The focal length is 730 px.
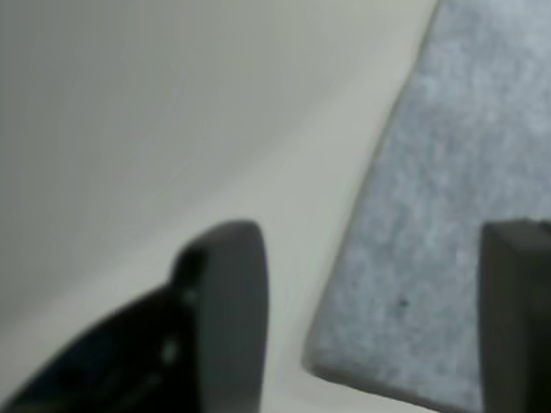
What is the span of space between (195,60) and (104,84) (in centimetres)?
3.3

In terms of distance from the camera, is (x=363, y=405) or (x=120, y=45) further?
(x=120, y=45)

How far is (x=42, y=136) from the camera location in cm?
25.8

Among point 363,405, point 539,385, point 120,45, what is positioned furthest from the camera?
point 120,45

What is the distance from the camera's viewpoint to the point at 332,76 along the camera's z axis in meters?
0.274

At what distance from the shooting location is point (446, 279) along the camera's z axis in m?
0.225

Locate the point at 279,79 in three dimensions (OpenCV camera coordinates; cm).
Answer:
(0.3, -4.6, 27.2)

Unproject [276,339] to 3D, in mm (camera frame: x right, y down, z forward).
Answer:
(1, 40, 215)

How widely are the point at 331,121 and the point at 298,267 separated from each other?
0.197 feet

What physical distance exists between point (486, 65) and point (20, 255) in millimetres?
177

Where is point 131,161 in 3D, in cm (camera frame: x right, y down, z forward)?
(-4.6, -1.4, 25.2)

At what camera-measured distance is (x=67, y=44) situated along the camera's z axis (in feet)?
0.923

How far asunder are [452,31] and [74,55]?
0.141 m

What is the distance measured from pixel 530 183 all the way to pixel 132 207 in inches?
5.27

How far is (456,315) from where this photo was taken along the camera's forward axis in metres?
0.218

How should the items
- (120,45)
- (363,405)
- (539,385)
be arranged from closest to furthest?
(539,385), (363,405), (120,45)

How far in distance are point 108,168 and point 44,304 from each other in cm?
5.1

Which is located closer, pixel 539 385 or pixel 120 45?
pixel 539 385

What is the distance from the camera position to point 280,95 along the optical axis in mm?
268

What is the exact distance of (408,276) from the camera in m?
0.226

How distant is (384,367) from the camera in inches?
8.23

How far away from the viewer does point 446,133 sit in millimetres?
257
